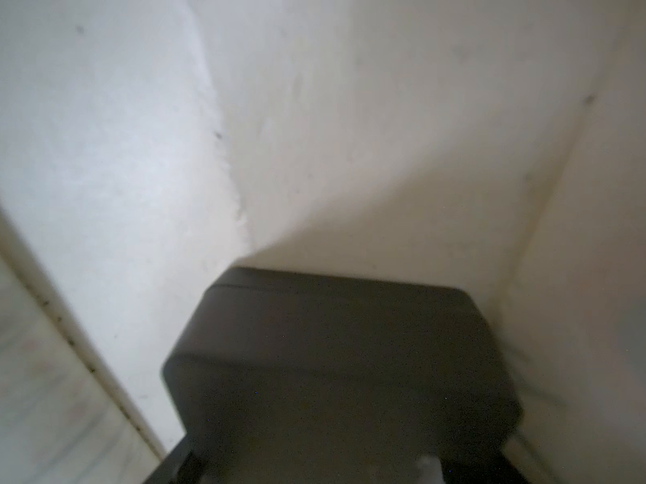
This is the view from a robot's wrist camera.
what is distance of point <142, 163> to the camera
roughly 6.6cm

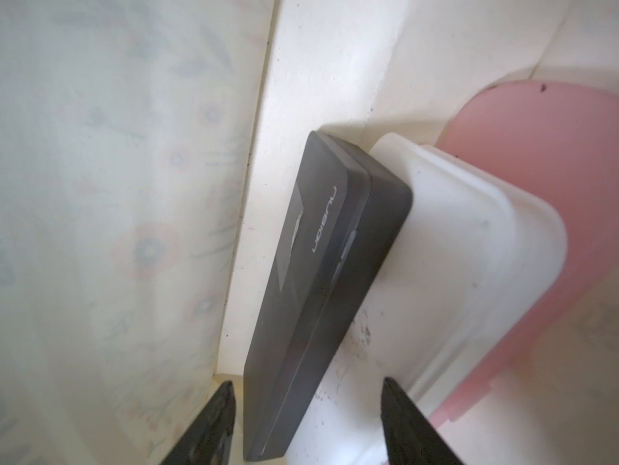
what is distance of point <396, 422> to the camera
roughly 7.8cm

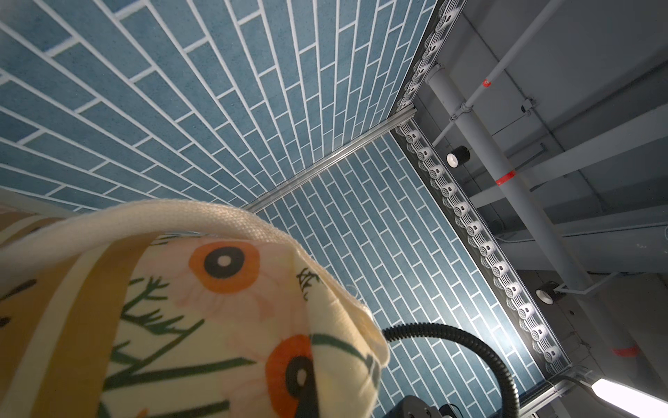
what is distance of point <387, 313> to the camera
roughly 79.3cm

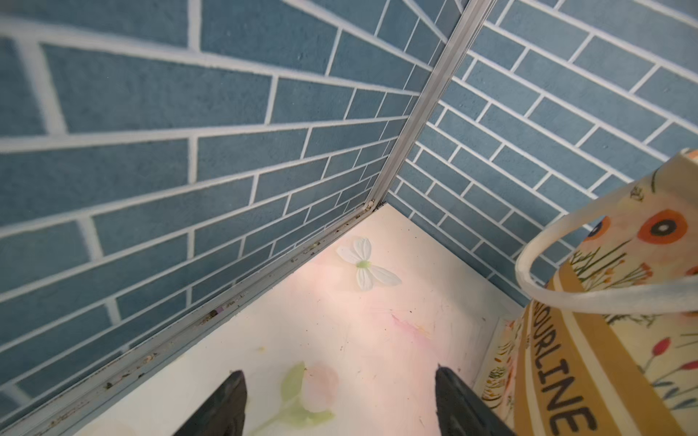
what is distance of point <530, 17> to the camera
roughly 39.5cm

